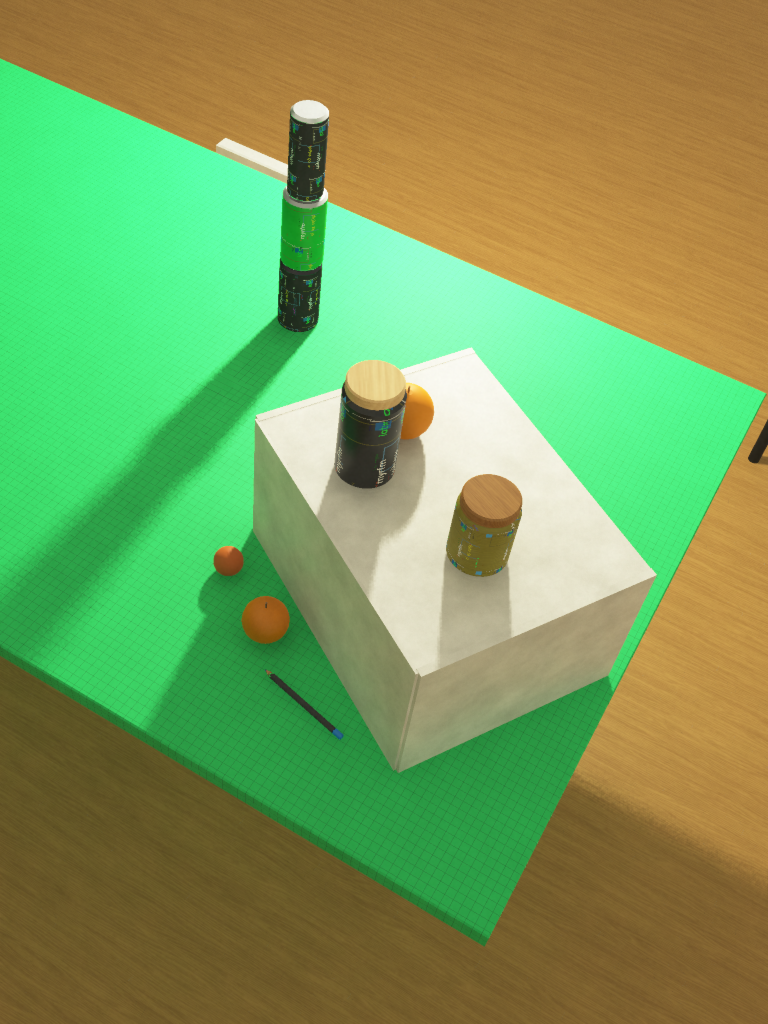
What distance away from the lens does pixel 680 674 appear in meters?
2.420

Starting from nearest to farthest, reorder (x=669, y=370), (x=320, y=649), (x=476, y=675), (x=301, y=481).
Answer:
(x=476, y=675) → (x=301, y=481) → (x=320, y=649) → (x=669, y=370)

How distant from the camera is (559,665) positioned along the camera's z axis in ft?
4.486

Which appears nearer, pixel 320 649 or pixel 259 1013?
pixel 320 649

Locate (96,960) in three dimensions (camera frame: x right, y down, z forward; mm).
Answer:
(-486, 757, 1938)

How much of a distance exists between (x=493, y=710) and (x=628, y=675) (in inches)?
43.71

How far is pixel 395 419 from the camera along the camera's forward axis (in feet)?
4.147

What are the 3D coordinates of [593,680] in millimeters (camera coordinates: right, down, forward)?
(268, 215, 1466)

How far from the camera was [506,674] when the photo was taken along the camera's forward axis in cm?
130.5

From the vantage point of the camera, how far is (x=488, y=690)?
4.310ft

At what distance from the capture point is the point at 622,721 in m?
2.334

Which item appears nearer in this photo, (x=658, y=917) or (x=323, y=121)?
(x=323, y=121)

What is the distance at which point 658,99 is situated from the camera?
387.2cm

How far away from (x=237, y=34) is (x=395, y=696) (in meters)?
3.202

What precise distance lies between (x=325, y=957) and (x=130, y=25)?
3.116 meters

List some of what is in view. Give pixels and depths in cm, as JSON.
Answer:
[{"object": "can", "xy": [303, 232], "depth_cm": 167.6}, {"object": "ball", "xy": [228, 561], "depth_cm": 149.0}]

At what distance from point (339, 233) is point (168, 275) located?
1.032 ft

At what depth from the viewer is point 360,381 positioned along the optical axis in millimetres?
1250
